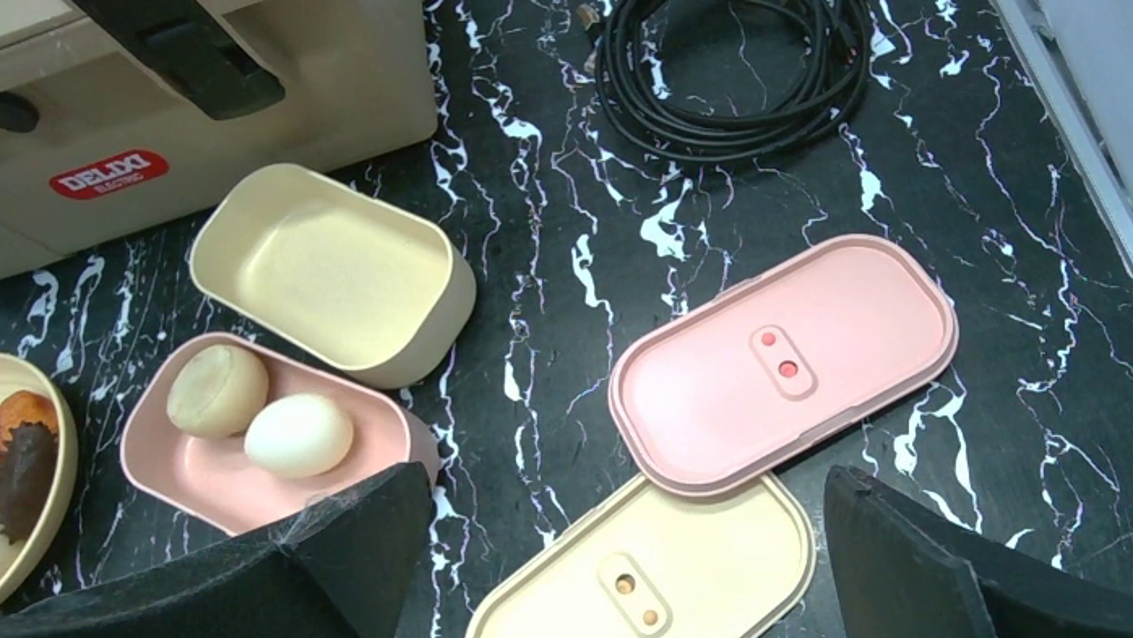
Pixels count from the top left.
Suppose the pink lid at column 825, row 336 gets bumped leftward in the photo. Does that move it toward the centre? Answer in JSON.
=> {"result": "yes"}
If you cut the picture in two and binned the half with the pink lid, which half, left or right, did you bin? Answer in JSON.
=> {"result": "right"}
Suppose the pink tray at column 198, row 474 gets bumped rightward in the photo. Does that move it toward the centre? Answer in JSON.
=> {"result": "yes"}
